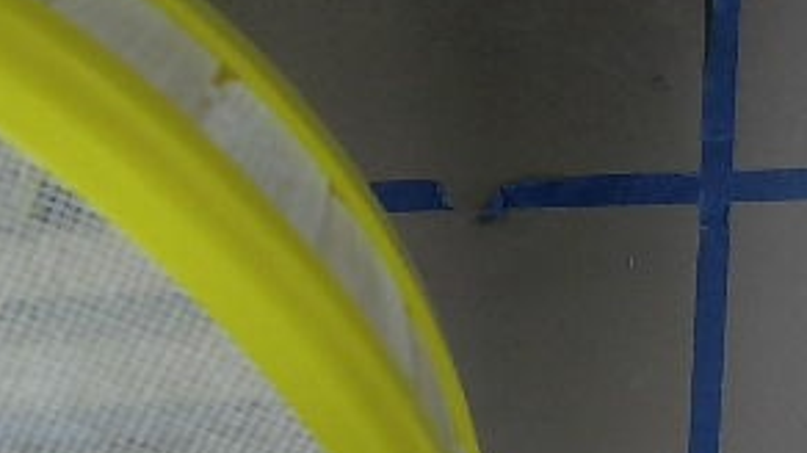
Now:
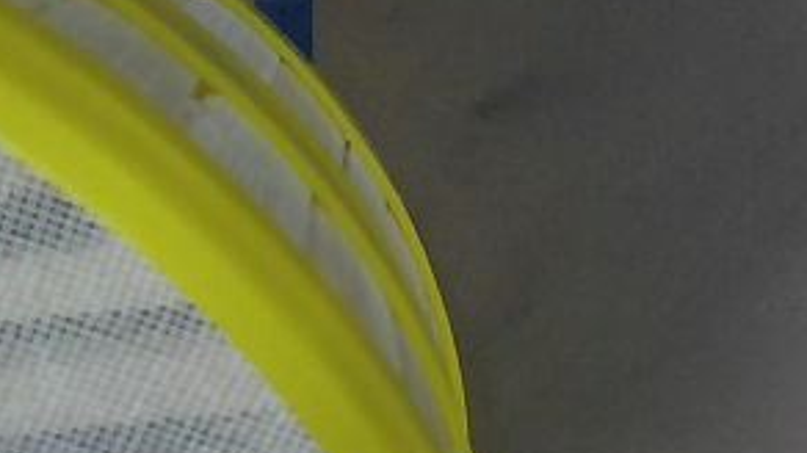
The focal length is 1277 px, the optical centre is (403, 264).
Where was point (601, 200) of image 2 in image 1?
out of view
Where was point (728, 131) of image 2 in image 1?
out of view
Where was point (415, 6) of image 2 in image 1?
out of view
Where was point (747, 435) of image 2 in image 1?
hidden
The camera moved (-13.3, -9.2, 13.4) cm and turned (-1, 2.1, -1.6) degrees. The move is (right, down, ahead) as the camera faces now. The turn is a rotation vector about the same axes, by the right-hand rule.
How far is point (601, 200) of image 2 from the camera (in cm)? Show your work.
Same point in image 1: out of view, so can't triangulate
Estimated depth ≈ 23.4 cm
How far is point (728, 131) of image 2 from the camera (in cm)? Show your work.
Same point in image 1: out of view, so can't triangulate
Estimated depth ≈ 23.0 cm
